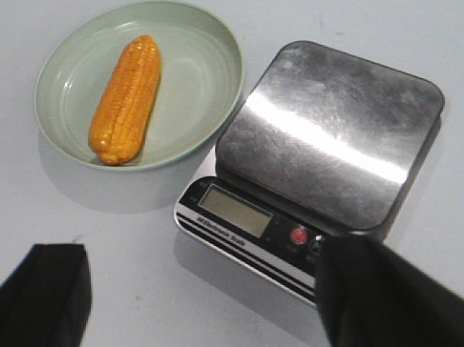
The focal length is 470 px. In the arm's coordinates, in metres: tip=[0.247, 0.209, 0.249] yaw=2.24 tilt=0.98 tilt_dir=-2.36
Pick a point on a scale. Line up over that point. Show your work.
Scale: at (316, 159)
Where the gripper would land: below the picture
Offset right in the picture ≈ 0.054 m
Offset up in the picture ≈ 0.149 m
Picture right, in the arm's axes = (cos(yaw), sin(yaw)) = (cos(2.24), sin(2.24)) = (-0.620, 0.784)
Picture up, in the arm's axes = (-sin(yaw), cos(yaw)) = (-0.784, -0.620)
Move = offset right · picture right + offset up · picture up = 0.054 · (-0.620, 0.784) + 0.149 · (-0.784, -0.620) = (-0.150, -0.050) m
New position = tip + move = (0.247, 0.209) + (-0.150, -0.050) = (0.097, 0.159) m
Length of the move = √((-0.150)² + (-0.050)²) = 0.158 m
Lined up to begin with (within 0.02 m)? 0.158 ≥ 0.02, so no
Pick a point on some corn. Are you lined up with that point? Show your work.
Corn: at (119, 121)
Where the gripper would land: below the picture
Offset right in the picture ≈ -0.097 m
Offset up in the picture ≈ 0.199 m
Picture right, in the arm's axes = (cos(yaw), sin(yaw)) = (cos(2.24), sin(2.24)) = (-0.620, 0.784)
Picture up, in the arm's axes = (-sin(yaw), cos(yaw)) = (-0.784, -0.620)
Move = offset right · picture right + offset up · picture up = -0.097 · (-0.620, 0.784) + 0.199 · (-0.784, -0.620) = (-0.096, -0.199) m
New position = tip + move = (0.247, 0.209) + (-0.096, -0.199) = (0.151, 0.010) m
Length of the move = √((-0.096)² + (-0.199)²) = 0.221 m
Lined up (within 0.02 m)? 0.221 ≥ 0.02, so no
